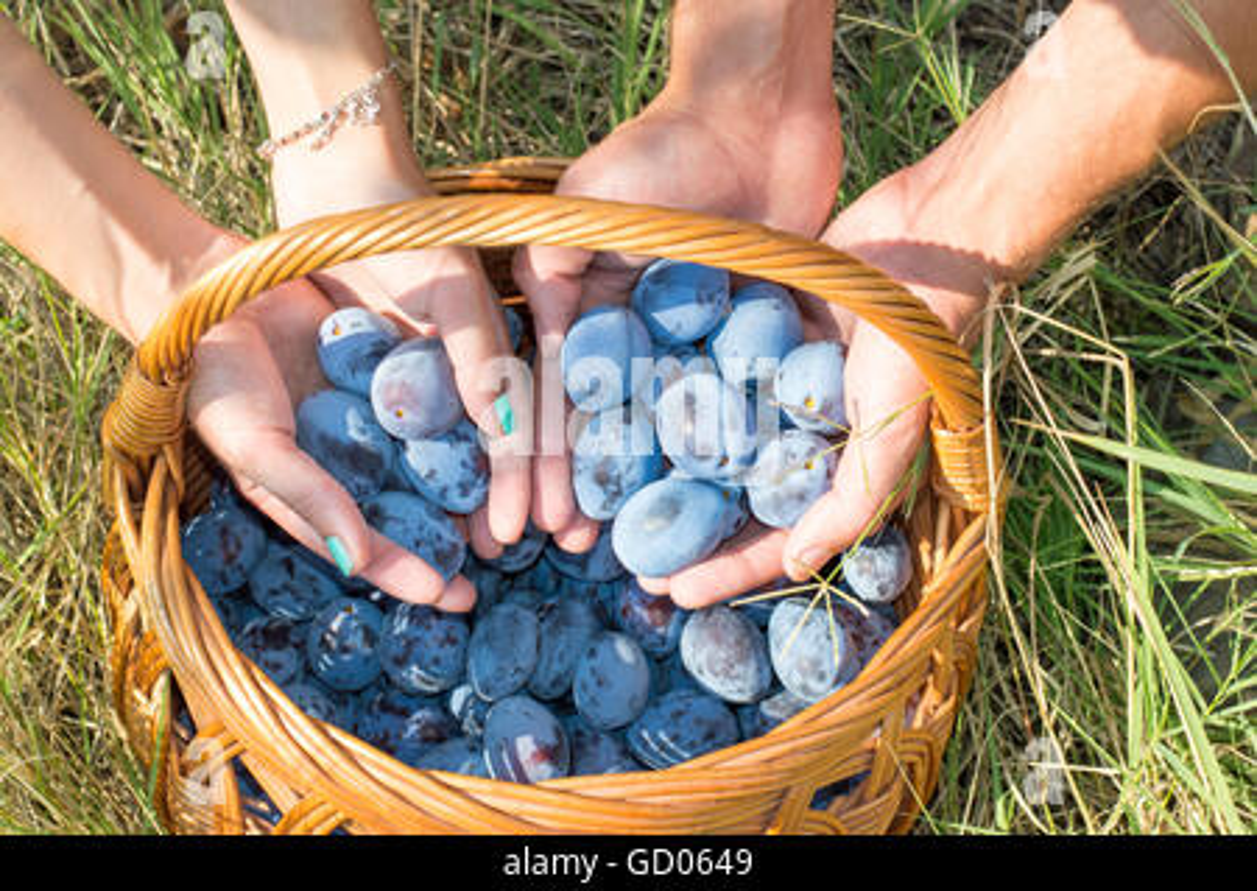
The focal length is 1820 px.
- Could you tell me the width of the wicker basket near (621, 805)? A rough figure will do. Write numbers in words.
- Thirty-five centimetres.
- Estimate the actual length of the gold bracelet near (336, 115). A rough figure will do. Write numbers in words.
- Seven centimetres.
- Which is at a greater distance from the camera, the gold bracelet near (336, 115) or the wicker basket near (621, 805)?
- The gold bracelet.
- is the woven basket rim near (272, 696) thinner than 20 centimetres across
- No.
